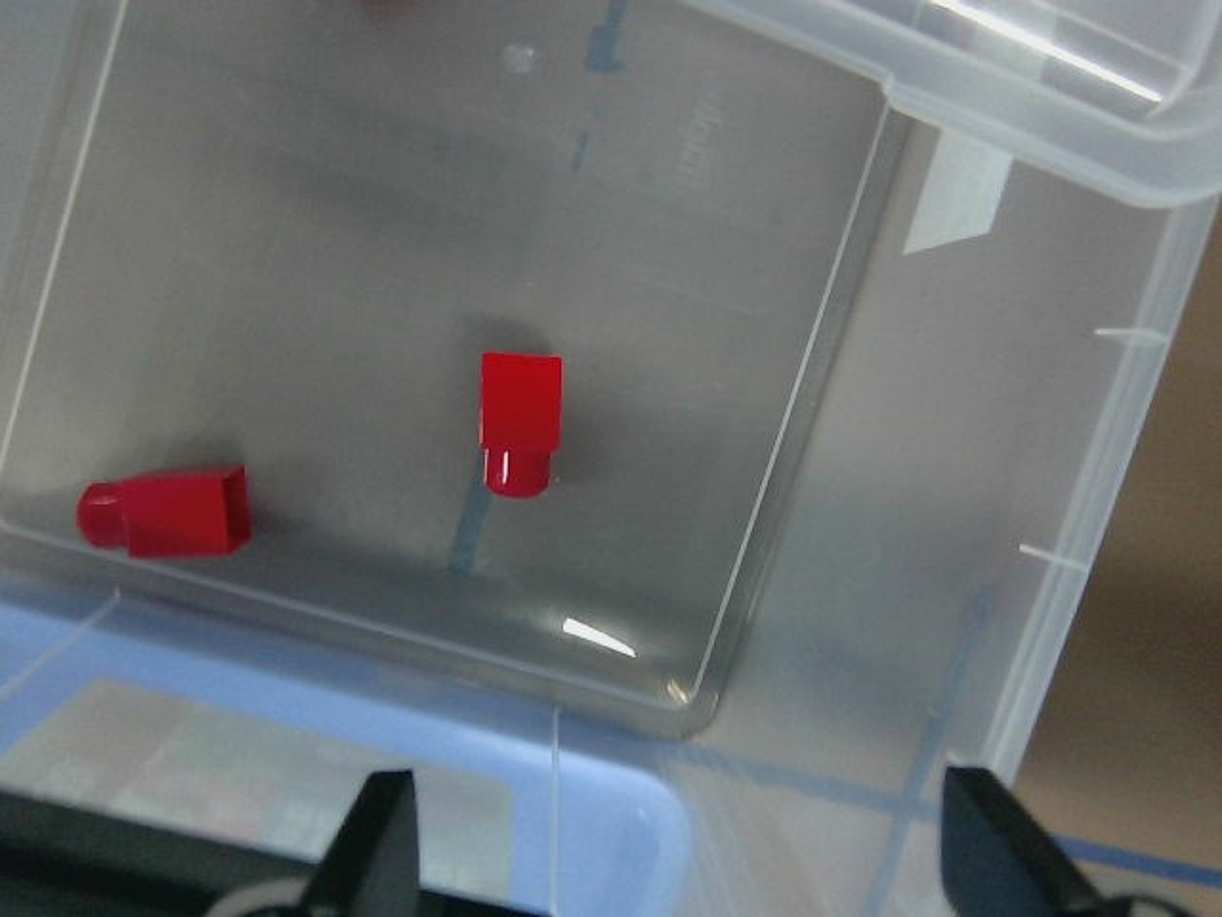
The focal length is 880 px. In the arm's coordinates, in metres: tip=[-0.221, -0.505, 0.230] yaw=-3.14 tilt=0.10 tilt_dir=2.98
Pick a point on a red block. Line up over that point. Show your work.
Red block: at (163, 514)
Going straight down, the gripper lands at: (593, 533)
Offset right in the image: about -0.162 m
Offset up in the image: about 0.018 m
Image right, in the arm's axes = (cos(yaw), sin(yaw)) = (cos(-3.14), sin(-3.14)) = (-1.000, -0.002)
Image up, in the arm's axes = (-sin(yaw), cos(yaw)) = (0.002, -1.000)
Move = offset right * image right + offset up * image up = -0.162 * (-1.000, -0.002) + 0.018 * (0.002, -1.000) = (0.162, -0.018) m
New position = tip + move = (-0.221, -0.505) + (0.162, -0.018) = (-0.059, -0.523) m
Length of the move = sqrt(0.162^2 + (-0.018)^2) = 0.163 m
Already lined up (within 0.02 m)? 0.163 >= 0.02, so no
